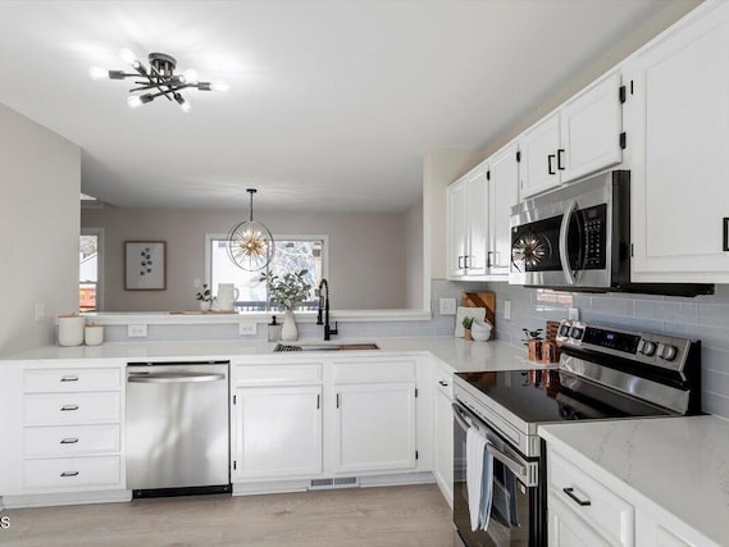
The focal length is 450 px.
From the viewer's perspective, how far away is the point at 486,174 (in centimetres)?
271

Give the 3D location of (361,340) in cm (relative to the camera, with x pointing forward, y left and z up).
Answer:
(333, 2, -49)

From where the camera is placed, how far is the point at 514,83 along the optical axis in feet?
7.84

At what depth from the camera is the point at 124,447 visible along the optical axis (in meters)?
2.66

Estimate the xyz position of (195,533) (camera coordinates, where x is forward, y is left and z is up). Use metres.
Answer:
(2.39, 0.89, -1.37)

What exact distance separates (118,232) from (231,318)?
14.6 feet

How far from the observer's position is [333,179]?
487 centimetres

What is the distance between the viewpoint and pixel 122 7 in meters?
1.74

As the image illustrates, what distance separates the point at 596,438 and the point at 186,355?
88.8 inches

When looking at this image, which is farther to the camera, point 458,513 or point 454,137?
point 454,137

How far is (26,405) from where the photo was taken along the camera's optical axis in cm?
262

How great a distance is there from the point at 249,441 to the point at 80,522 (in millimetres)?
972

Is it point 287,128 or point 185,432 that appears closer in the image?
point 185,432

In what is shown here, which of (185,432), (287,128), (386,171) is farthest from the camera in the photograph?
(386,171)

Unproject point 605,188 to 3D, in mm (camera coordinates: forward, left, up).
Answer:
(1484, -812, 285)

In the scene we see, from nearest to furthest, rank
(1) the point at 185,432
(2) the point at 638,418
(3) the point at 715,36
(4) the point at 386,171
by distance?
(3) the point at 715,36
(2) the point at 638,418
(1) the point at 185,432
(4) the point at 386,171

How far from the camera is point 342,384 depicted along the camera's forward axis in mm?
2784

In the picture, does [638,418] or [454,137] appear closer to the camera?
[638,418]

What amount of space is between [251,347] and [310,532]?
116cm

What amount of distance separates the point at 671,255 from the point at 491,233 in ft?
4.55

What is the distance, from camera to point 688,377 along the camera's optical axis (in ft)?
4.87

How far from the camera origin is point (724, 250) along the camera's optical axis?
1.09 m

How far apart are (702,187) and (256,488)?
9.06 feet
